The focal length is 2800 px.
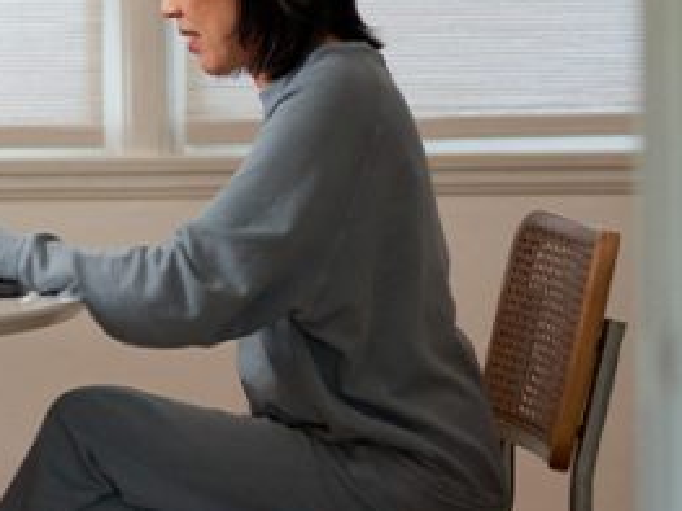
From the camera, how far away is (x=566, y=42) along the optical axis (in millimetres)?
4200

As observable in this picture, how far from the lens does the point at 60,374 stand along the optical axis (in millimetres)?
4160

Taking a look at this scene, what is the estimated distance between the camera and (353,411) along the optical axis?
2713 mm

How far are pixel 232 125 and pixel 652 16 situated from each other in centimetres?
302

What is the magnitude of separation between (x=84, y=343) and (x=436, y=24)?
0.71 metres

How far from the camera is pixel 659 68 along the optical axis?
116 centimetres

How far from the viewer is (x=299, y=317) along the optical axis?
271 centimetres

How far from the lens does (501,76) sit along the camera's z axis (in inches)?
165

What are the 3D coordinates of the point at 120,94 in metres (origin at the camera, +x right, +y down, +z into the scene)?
(-0.33, -0.24, 4.15)

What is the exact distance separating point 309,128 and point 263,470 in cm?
33

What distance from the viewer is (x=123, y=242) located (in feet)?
13.6

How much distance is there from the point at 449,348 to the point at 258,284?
0.24 metres

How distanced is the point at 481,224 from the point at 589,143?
0.20 m

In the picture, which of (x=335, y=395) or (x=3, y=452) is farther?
(x=3, y=452)

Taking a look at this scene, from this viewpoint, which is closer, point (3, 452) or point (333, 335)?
point (333, 335)

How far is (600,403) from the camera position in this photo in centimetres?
266

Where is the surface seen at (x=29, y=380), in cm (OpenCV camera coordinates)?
(-46, 19, 416)

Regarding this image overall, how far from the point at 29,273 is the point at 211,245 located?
21 cm

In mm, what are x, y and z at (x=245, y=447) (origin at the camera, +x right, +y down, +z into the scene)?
(-92, 184, 2679)

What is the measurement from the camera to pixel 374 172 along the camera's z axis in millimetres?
2713
